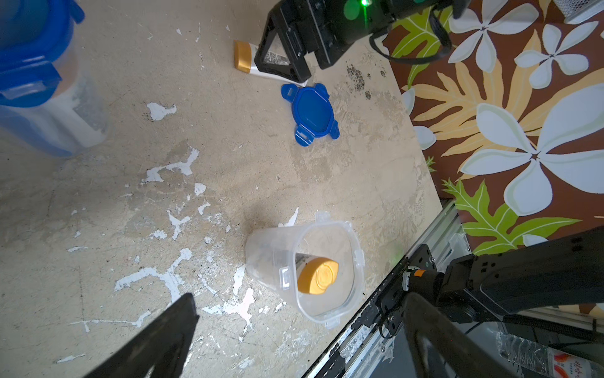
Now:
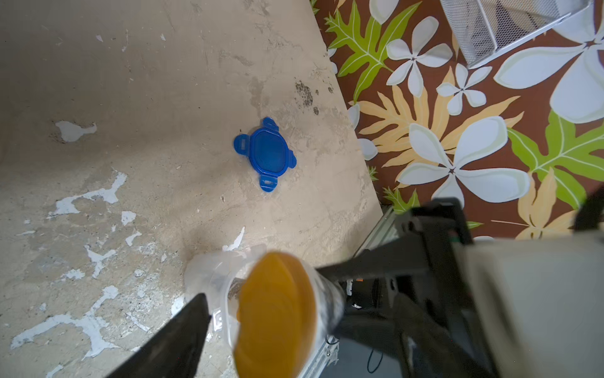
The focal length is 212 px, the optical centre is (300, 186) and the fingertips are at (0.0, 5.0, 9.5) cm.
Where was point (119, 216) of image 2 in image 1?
[193, 187]
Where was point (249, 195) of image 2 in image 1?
[302, 177]
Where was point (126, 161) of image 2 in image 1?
[199, 139]
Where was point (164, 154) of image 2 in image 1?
[228, 133]
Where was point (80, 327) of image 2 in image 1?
[163, 281]
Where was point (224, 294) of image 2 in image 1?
[291, 260]
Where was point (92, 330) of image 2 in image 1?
[172, 285]
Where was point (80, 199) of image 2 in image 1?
[164, 170]
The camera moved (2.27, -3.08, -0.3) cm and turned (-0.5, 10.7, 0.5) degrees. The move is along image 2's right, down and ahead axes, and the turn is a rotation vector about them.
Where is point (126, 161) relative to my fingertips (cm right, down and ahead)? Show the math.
Same point in image 1: (199, 139)
Lens distortion: small
Without the rotation = (199, 139) rotated by (0.5, -10.7, -0.5) degrees = (144, 133)
Parallax in y = 133 - 161 = -28 px
Pixels from centre = 133 - 186 = -53 px
Depth = (focal length * move down - pixels from centre * move ahead) / parallax = (212 * (-3.08) - (-53) * (-0.3)) / (-28) = (-652.96 - 15.9) / (-28) = -668.86 / (-28) = 23.9 cm
Right of the camera = (x - centre x) * depth / focal length = (126 - 300) * 23.9 / 212 = -19.6 cm
Down from the camera = (y - centre y) * depth / focal length = (161 - 186) * 23.9 / 212 = -2.8 cm
Offset = (right, down, depth) - fingertips = (-19.6, -2.8, 23.9) - (0.0, 5.0, 9.5) = (-19.6, -7.8, 14.4) cm
Between the fingers? no
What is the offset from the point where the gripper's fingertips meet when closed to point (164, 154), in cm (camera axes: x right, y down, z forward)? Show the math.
Same point in image 1: (228, 133)
Lens distortion: small, but non-square pixels can throw off triangulation
Depth by eye ≈ 27.4 cm
Right of the camera ≈ -17.6 cm
Down from the camera ≈ -3.9 cm
Offset = (right, down, depth) - fingertips = (-17.6, -3.9, 27.4) - (0.0, 5.0, 9.5) = (-17.6, -8.9, 17.9) cm
Between the fingers? no
